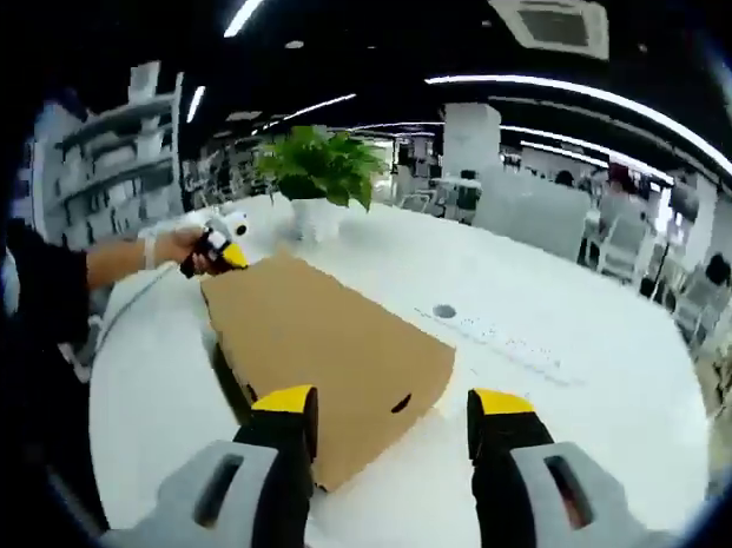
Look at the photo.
**Seen from the camera, which is farther off, the spot at pixel (400, 461) or the spot at pixel (226, 140)?**
the spot at pixel (226, 140)

**Please verify whether the lens is less than 20 centimetres from the spot at pixel (460, 310). Return a boolean.**
false

**I need to know which of the spot at pixel (349, 264) and the spot at pixel (534, 249) is farther from the camera.**
the spot at pixel (534, 249)

**How far off is the spot at pixel (296, 110) from whoever took this picture?**
434.7 centimetres

**Say the depth of the spot at pixel (428, 396).**
18.7 centimetres

**Estimate the real-world distance between the spot at pixel (296, 110) and the spot at pixel (428, 396).**
573.1 centimetres

